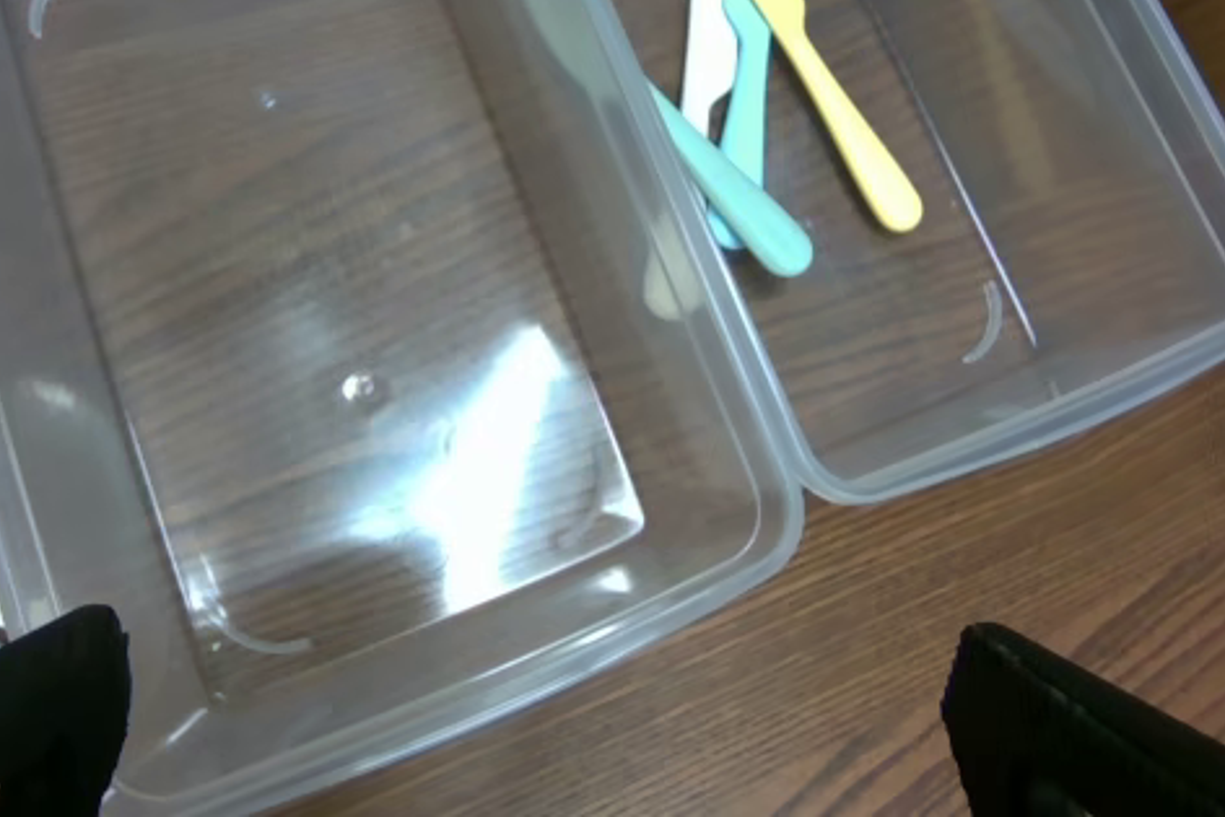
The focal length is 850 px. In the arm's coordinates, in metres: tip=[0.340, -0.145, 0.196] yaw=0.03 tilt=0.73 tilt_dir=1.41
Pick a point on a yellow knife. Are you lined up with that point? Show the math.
Yellow knife: pixel (888, 190)
Spot straight below the gripper: (444, 596)
Offset right in the picture ~ 0.174 m
Offset up in the picture ~ 0.161 m
Picture right, in the arm's axes = (cos(yaw), sin(yaw)) = (cos(0.03), sin(0.03)) = (1.000, 0.030)
Picture up, in the arm's axes = (-sin(yaw), cos(yaw)) = (-0.030, 1.000)
Move = offset right * picture right + offset up * picture up = 0.174 * (1.000, 0.030) + 0.161 * (-0.030, 1.000) = (0.169, 0.166) m
Target = tip + move = (0.340, -0.145) + (0.169, 0.166) = (0.509, 0.021) m
Distance to move = sqrt(0.169**2 + 0.166**2) = 0.237 m
Lined up (within 0.02 m)? 0.237 >= 0.02, so no
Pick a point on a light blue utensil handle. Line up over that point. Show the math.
Light blue utensil handle: pixel (766, 229)
Spot straight below the gripper: (444, 596)
Offset right in the picture ~ 0.119 m
Offset up in the picture ~ 0.139 m
Picture right, in the arm's axes = (cos(yaw), sin(yaw)) = (cos(0.03), sin(0.03)) = (1.000, 0.030)
Picture up, in the arm's axes = (-sin(yaw), cos(yaw)) = (-0.030, 1.000)
Move = offset right * picture right + offset up * picture up = 0.119 * (1.000, 0.030) + 0.139 * (-0.030, 1.000) = (0.115, 0.143) m
Target = tip + move = (0.340, -0.145) + (0.115, 0.143) = (0.455, -0.002) m
Distance to move = sqrt(0.115**2 + 0.143**2) = 0.184 m
Already lined up (within 0.02 m)? 0.184 >= 0.02, so no
